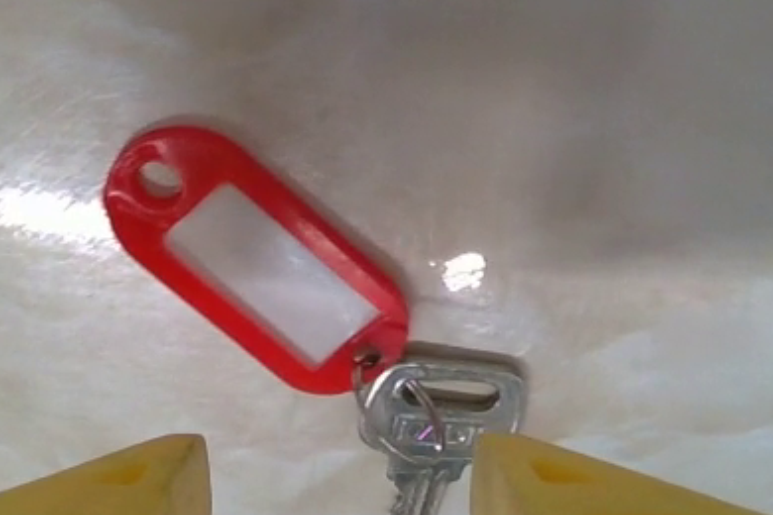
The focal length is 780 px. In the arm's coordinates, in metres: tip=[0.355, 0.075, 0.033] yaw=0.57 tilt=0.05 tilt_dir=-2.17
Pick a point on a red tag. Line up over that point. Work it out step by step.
Red tag: at (258, 258)
Going straight down, the gripper lands at: (347, 344)
Offset right in the image ≈ -0.013 m
Offset up in the image ≈ 0.015 m
Image right, in the arm's axes = (cos(yaw), sin(yaw)) = (cos(0.57), sin(0.57)) = (0.842, 0.540)
Image up, in the arm's axes = (-sin(yaw), cos(yaw)) = (-0.540, 0.842)
Move = offset right × image right + offset up × image up = -0.013 × (0.842, 0.540) + 0.015 × (-0.540, 0.842) = (-0.019, 0.006) m
Target = tip + move = (0.355, 0.075) + (-0.019, 0.006) = (0.336, 0.081) m
Length of the move = √((-0.019)² + 0.006²) = 0.01992 m
Already lined up (within 0.02 m)? 0.01992 < 0.02, so yes
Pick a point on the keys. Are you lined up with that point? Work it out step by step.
Keys: at (429, 446)
Going straight down, the gripper lands at: (347, 344)
Offset right in the image ≈ 0.013 m
Offset up in the image ≈ -0.022 m
Image right, in the arm's axes = (cos(yaw), sin(yaw)) = (cos(0.57), sin(0.57)) = (0.842, 0.540)
Image up, in the arm's axes = (-sin(yaw), cos(yaw)) = (-0.540, 0.842)
Move = offset right × image right + offset up × image up = 0.013 × (0.842, 0.540) + (-0.022) × (-0.540, 0.842) = (0.023, -0.012) m
Target = tip + move = (0.355, 0.075) + (0.023, -0.012) = (0.378, 0.063) m
Length of the move = √(0.023² + (-0.012)²) = 0.026 m
Lined up (within 0.02 m)? 0.026 ≥ 0.02, so no
